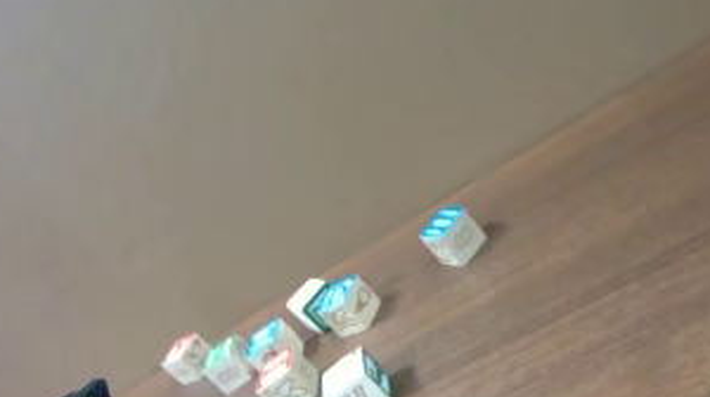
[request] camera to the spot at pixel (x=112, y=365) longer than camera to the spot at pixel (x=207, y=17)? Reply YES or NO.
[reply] YES.
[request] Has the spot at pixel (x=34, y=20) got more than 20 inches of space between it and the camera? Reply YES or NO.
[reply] YES.
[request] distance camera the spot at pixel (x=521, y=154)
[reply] Approx. 24.4 inches.
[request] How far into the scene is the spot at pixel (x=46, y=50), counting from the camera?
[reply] Approx. 26.1 inches.
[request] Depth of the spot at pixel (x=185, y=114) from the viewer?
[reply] Approx. 26.4 inches.
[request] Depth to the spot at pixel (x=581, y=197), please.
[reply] Approx. 19.9 inches.
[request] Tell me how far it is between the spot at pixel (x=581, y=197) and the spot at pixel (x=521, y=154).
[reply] Approx. 4.8 inches.
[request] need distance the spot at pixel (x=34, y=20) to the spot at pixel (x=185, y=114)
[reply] Approx. 5.3 inches.
